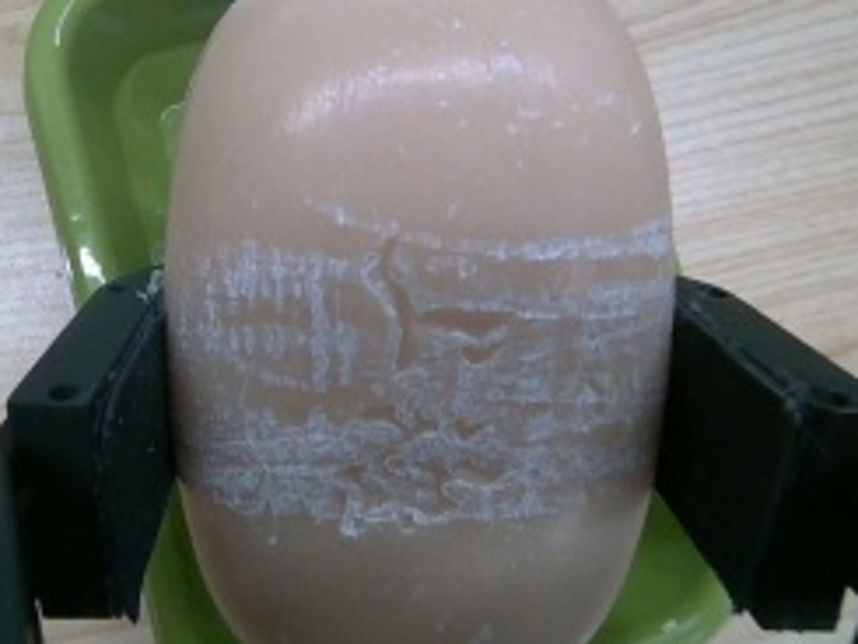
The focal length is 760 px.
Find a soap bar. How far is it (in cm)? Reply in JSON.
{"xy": [421, 313], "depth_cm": 6.4}
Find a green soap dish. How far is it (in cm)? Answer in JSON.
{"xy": [113, 85], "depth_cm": 12.6}
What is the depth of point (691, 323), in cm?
7.8
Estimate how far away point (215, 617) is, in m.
0.110
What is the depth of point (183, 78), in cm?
13.4
